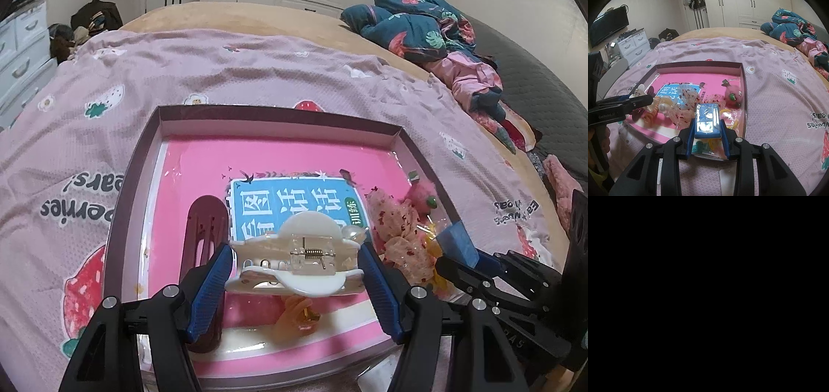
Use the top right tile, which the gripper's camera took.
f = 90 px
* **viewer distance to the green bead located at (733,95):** 16.3 cm
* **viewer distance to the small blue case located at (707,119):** 10.8 cm
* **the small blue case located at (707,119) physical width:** 2.9 cm
